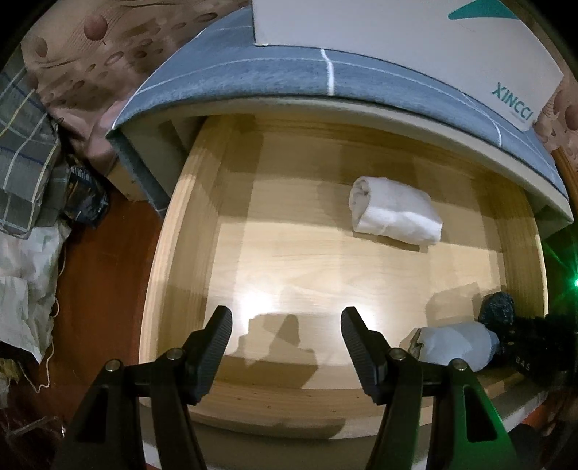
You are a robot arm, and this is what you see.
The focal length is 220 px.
[INFO] which farther the spot at pixel (332, 428) vs the white roll at (395, 215): the white roll at (395, 215)
[INFO] which farther the spot at pixel (286, 333) vs the spot at pixel (274, 397): the spot at pixel (286, 333)
[INFO] which farther the spot at pixel (165, 94) vs the spot at pixel (200, 272): the spot at pixel (200, 272)
[INFO] the spot at pixel (176, 163) depth (from camera): 168 mm
[INFO] viewer distance to the spot at pixel (387, 189): 186 mm
[INFO] d(the white roll at (395, 215), the spot at pixel (200, 272)): 175 mm
